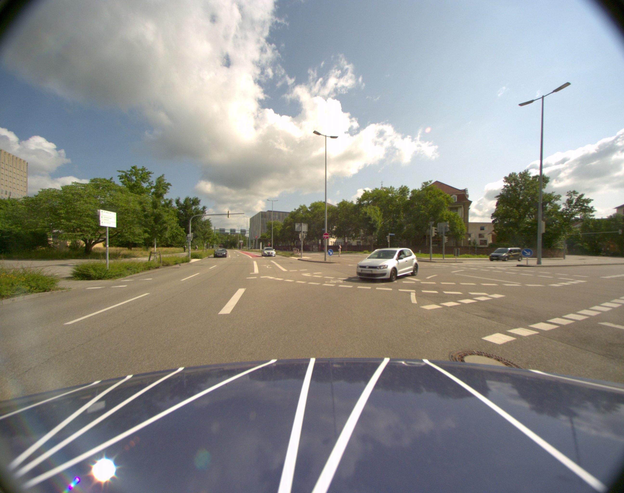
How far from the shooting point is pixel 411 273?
10592 mm

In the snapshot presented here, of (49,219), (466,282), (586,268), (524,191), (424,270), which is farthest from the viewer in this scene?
(524,191)

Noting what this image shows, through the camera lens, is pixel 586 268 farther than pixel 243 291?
Yes

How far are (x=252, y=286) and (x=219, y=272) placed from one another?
20.5ft

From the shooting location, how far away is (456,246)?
54192 mm

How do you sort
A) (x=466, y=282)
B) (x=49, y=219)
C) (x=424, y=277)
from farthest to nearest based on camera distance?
(x=49, y=219)
(x=424, y=277)
(x=466, y=282)

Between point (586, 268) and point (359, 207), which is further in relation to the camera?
point (359, 207)

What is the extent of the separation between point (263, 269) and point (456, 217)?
54.9m

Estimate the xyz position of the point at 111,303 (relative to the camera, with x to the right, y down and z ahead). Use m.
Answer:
(-6.14, 1.66, 6.68)

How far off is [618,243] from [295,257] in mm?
120930

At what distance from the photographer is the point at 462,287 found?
8.59m

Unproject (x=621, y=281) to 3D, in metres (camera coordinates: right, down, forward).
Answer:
(13.74, 1.45, 9.76)

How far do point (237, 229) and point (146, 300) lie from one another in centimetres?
6852

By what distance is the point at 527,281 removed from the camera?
991cm

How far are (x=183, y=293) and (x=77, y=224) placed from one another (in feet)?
61.0

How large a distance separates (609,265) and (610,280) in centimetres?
1616

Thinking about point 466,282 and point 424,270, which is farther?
point 424,270

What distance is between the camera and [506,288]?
27.6 ft

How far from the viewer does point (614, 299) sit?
6628mm

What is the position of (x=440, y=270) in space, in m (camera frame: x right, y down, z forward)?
(8.06, 1.39, 13.85)

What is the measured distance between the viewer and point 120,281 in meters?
10.8

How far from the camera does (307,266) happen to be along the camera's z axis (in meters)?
17.7

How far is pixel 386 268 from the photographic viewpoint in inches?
378
